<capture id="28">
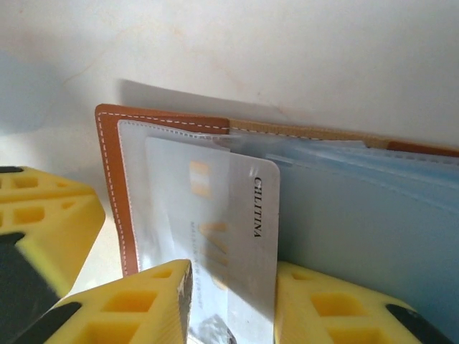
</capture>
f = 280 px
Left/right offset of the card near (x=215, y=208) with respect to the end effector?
left: 6 mm

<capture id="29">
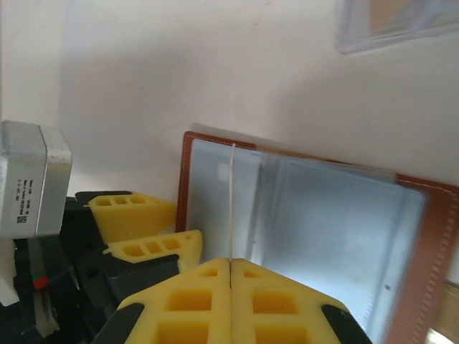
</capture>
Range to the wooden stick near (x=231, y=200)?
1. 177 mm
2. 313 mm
1.

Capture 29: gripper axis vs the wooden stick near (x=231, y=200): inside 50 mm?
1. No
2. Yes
2.

